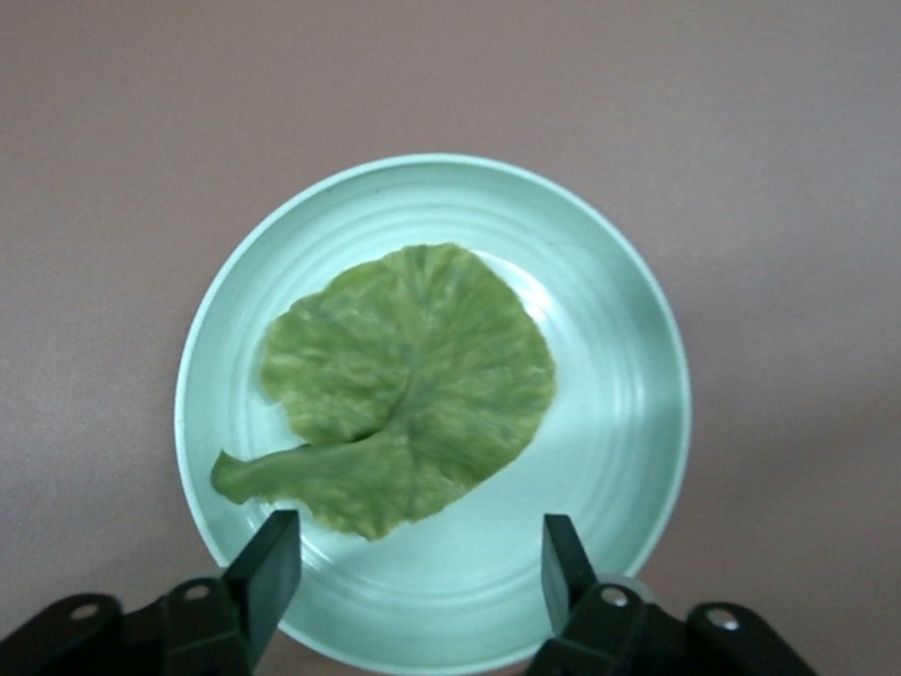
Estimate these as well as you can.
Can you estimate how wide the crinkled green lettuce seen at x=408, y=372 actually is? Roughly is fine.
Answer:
14 centimetres
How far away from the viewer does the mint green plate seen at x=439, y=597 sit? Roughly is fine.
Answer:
22 centimetres
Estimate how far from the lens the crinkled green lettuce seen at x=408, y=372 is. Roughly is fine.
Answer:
22 centimetres
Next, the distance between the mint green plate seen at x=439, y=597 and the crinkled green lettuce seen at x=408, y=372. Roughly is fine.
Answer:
9 centimetres
